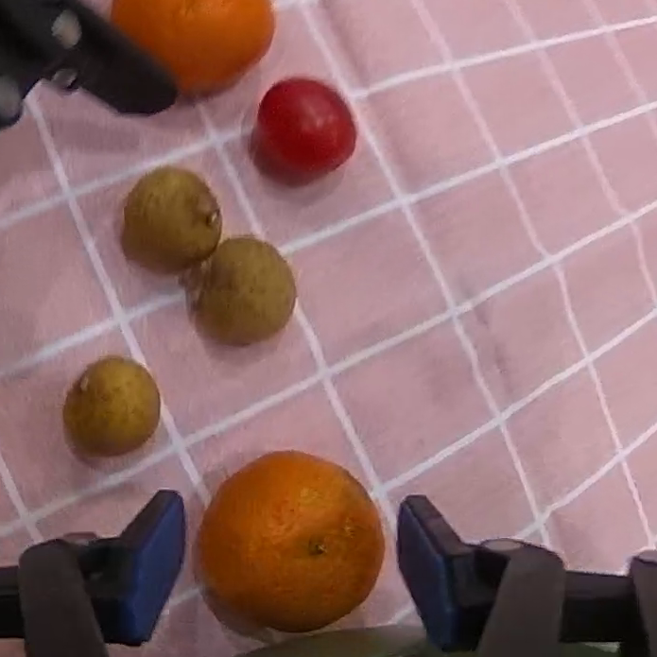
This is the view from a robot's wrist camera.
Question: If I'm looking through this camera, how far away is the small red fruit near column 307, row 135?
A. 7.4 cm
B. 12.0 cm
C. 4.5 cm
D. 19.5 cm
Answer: D

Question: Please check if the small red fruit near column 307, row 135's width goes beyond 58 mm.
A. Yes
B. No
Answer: B

